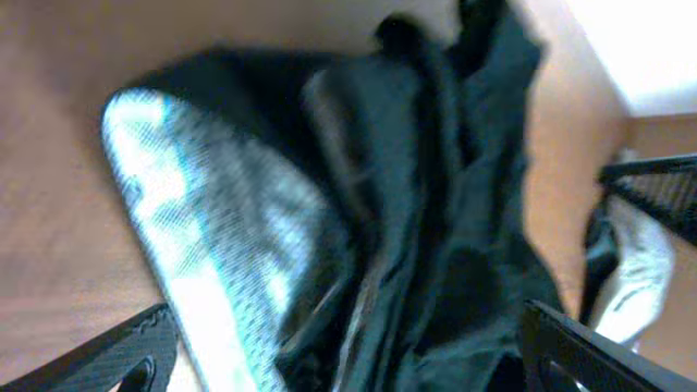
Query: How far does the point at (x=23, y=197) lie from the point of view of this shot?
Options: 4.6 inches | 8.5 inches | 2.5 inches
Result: 4.6 inches
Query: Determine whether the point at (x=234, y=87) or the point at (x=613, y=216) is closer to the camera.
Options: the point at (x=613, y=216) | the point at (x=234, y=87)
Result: the point at (x=234, y=87)
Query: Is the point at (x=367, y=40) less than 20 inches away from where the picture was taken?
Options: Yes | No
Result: Yes
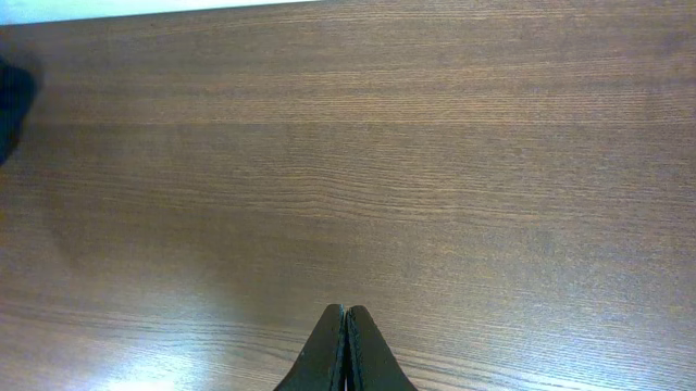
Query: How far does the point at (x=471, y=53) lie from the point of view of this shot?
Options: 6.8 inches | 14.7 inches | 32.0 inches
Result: 14.7 inches
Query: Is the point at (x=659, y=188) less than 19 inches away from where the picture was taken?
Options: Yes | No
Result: Yes
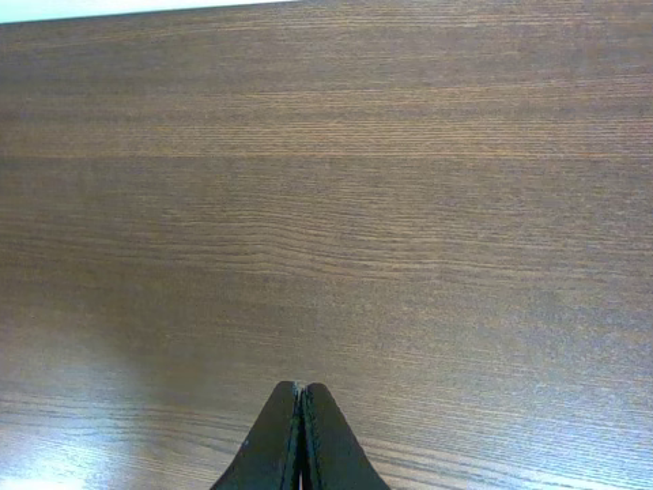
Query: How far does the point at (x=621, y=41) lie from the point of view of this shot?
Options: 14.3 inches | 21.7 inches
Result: 14.3 inches
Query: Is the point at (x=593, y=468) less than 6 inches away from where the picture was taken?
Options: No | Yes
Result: No
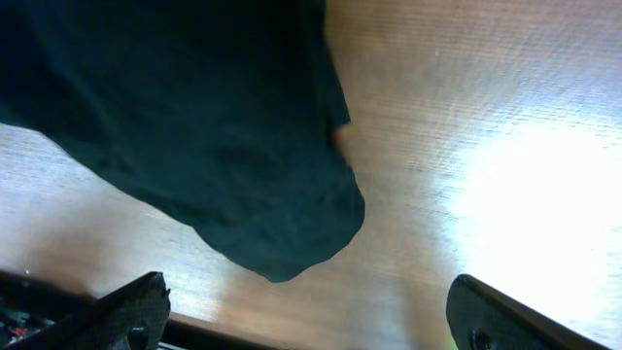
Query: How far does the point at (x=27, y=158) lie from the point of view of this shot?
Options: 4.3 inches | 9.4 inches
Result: 9.4 inches
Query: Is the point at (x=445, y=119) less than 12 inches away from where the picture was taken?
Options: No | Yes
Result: Yes
